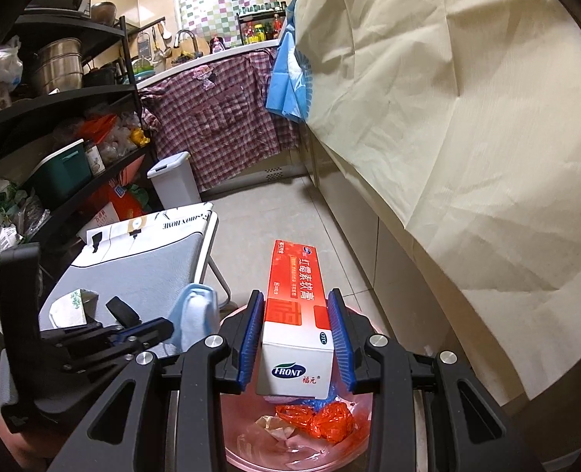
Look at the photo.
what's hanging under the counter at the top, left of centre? It's a dark red checked cloth, hung like a curtain.
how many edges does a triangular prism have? A triangular prism has 9 edges.
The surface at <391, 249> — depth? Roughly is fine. 37 cm.
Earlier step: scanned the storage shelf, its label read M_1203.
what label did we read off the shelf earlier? M_1203
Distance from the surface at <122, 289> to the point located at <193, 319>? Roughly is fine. 28 cm.
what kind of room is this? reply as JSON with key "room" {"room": "kitchen"}
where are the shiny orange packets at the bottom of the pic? They're in a pink round tub on the floor.
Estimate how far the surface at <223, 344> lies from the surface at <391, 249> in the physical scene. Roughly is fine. 35 cm.
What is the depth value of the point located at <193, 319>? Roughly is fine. 18 cm.
